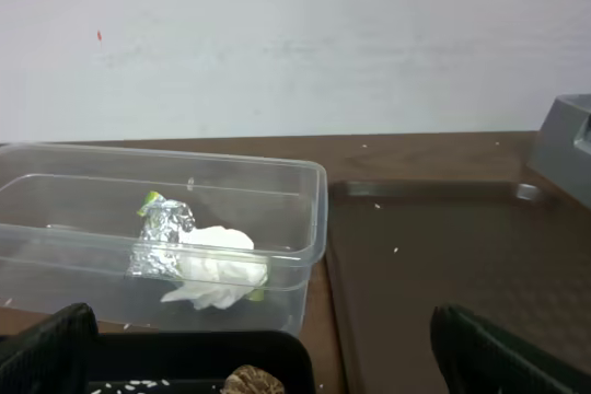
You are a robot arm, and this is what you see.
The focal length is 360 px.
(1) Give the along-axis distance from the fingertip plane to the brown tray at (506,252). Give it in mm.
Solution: about 230 millimetres
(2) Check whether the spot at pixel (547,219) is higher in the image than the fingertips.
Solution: yes
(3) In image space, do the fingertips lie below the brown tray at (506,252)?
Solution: yes
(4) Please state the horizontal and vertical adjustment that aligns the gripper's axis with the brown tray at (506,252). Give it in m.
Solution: 0.25 metres to the right, 0.14 metres down
